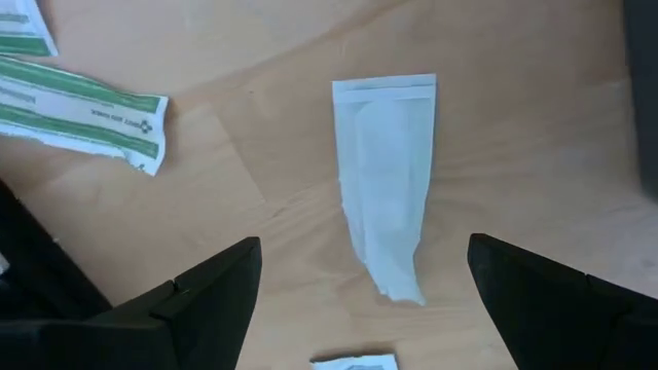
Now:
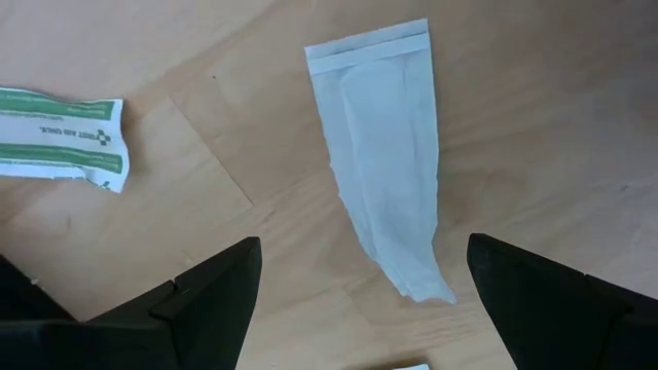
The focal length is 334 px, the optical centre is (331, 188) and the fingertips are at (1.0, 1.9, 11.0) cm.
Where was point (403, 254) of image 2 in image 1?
[388, 260]
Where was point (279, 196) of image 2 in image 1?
[289, 197]
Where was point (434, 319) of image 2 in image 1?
[405, 316]
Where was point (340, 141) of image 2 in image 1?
[351, 160]
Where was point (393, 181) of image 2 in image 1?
[388, 198]
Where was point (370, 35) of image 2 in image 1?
[387, 79]
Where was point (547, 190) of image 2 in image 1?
[509, 223]
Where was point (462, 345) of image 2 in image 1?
[425, 342]
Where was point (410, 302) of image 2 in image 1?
[387, 300]
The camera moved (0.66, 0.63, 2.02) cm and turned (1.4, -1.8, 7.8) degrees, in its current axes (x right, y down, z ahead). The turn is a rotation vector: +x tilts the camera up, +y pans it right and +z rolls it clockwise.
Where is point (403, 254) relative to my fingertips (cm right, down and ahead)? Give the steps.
In image 1: (388, 260)
Lens distortion: small
With the camera's turn undone = (388, 260) rotated by (-1.4, 1.8, -7.8) degrees = (409, 260)
Shift in x = 409 - 403 = 6 px, too small to triangulate
Estimated depth: about 12.0 cm
Right of the camera = (x - centre x) * depth / focal length = (403 - 331) * 12.0 / 334 = 2.6 cm
Down from the camera = (y - centre y) * depth / focal length = (254 - 188) * 12.0 / 334 = 2.4 cm
From the fingertips = (right, down, depth) - fingertips = (2.6, 2.4, 12.0) - (1.0, 1.9, 11.0) = (1.6, 0.5, 1.0) cm
Between the fingers? maybe
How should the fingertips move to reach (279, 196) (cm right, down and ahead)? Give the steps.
In image 1: (289, 197)
Lens distortion: small
With the camera's turn undone = (289, 197) rotated by (-1.4, 1.8, -7.8) degrees = (302, 210)
Shift in x = 302 - 279 = 23 px
Pixels from centre = 302 - 331 = -29 px
Depth = (focal length * move right - pixels from centre * move ahead) / shift = (334 * 0.66 - (-29) * 2.02) / 23 = (220.44 - (-58.58)) / 23 = 279.02 / 23 = 12.1 cm
Right of the camera = (x - centre x) * depth / focal length = (279 - 331) * 12.1 / 334 = -1.9 cm
Down from the camera = (y - centre y) * depth / focal length = (196 - 188) * 12.1 / 334 = 0.3 cm
From the fingertips = (right, down, depth) - fingertips = (-1.9, 0.3, 12.1) - (1.0, 1.9, 11.0) = (-2.9, -1.6, 1.1) cm
Between the fingers? no
